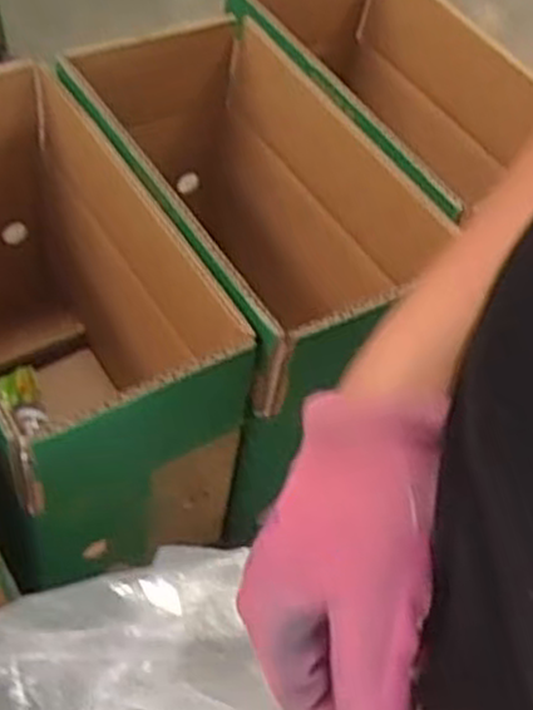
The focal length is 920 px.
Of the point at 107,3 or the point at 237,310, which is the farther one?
the point at 107,3

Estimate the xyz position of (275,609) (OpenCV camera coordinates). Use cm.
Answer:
(0.3, 8.9, 31.5)

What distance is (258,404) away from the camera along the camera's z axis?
519mm

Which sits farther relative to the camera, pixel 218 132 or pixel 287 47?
pixel 218 132

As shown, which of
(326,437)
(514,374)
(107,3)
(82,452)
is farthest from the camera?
(107,3)

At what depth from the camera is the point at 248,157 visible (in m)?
0.705

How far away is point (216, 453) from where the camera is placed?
0.537m

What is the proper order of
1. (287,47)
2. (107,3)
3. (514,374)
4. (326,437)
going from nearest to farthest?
(514,374) < (326,437) < (287,47) < (107,3)

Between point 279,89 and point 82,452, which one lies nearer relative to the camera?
point 82,452

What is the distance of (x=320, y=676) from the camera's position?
32.2 cm

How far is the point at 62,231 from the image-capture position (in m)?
0.696

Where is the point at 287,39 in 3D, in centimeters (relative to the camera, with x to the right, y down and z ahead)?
(1.4, -20.9, 62.9)

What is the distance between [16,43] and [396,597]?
2.724 feet

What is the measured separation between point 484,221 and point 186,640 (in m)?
0.224

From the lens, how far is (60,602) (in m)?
0.392

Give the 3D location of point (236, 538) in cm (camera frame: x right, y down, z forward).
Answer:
(-2.1, 12.6, 61.9)

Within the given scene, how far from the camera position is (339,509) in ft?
0.992

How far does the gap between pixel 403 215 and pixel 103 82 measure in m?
0.223

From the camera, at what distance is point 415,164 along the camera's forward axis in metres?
0.565

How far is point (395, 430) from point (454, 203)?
272 mm

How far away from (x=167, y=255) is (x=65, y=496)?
15.4cm

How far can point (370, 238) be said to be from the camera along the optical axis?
1.966ft

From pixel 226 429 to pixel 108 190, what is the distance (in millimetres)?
172
